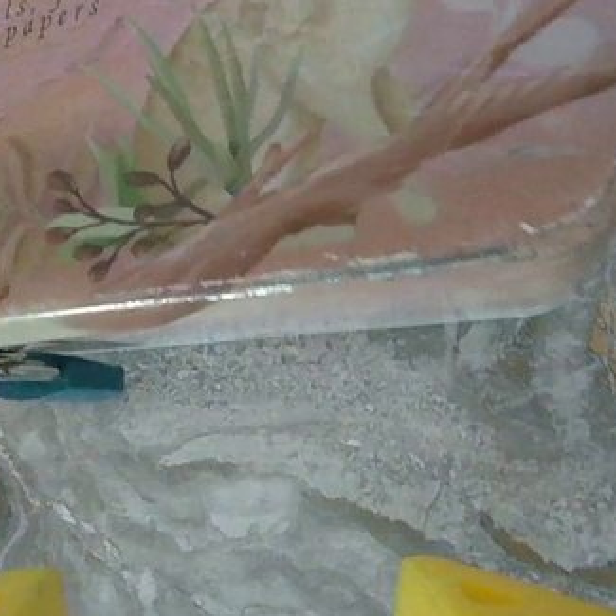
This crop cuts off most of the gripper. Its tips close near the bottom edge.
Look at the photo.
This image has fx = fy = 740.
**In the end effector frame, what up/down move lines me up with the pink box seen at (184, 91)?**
Up 5.6 cm.

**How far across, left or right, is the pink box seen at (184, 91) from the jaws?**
Left 0.6 cm.

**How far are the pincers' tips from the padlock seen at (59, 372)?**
8.7 cm.

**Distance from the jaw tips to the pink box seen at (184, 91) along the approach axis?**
4.2 cm.

